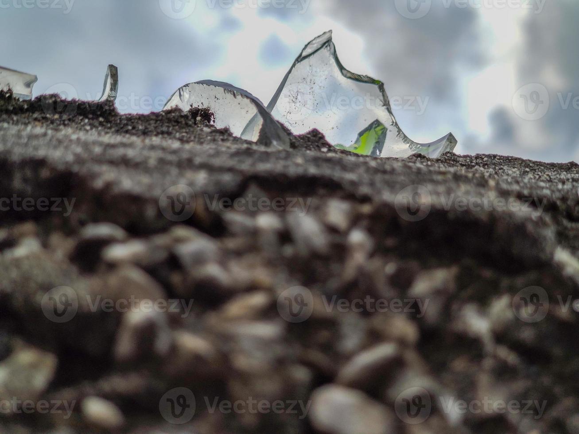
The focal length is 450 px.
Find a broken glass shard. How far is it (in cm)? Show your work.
Location: (344, 107)
Edge pixels: (286, 74), (437, 156)
Size in pixels = √((437 - 286)² + (156 - 74)²) = 172 px
Physical size ≈ 7.5 cm
Depth = focal length · physical size / size in pixels = 450 · 7.5 / 172 = 19.6 cm
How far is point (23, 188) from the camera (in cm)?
11.2
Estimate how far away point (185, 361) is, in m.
0.10
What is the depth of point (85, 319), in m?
0.10
